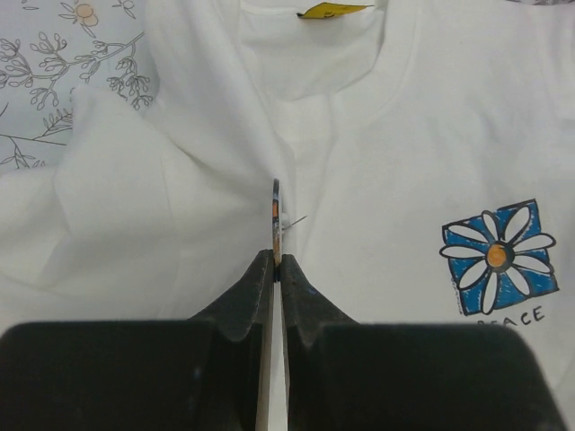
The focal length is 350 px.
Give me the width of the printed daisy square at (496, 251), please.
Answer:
8.0 cm
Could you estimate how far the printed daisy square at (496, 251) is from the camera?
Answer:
25.8 cm
